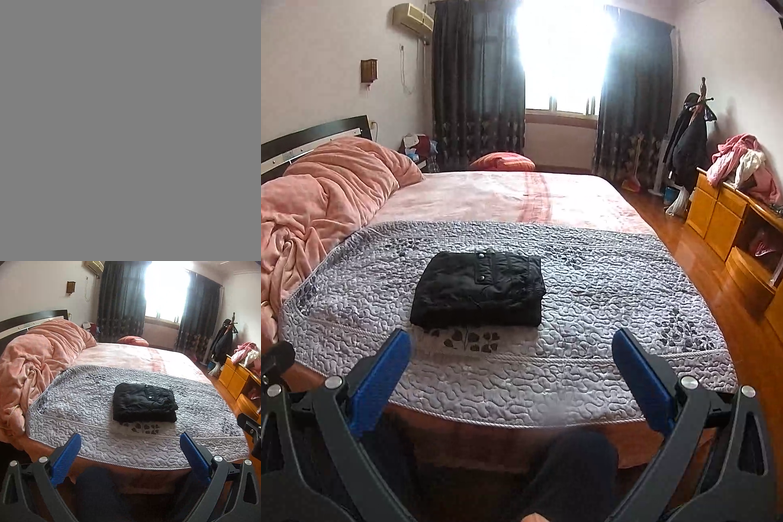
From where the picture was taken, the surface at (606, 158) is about 3.19 m away.
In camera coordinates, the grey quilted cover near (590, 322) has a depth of 0.61 m.
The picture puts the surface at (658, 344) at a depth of 0.54 m.
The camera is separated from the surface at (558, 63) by 2.59 m.
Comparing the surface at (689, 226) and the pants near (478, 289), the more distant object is the surface at (689, 226).
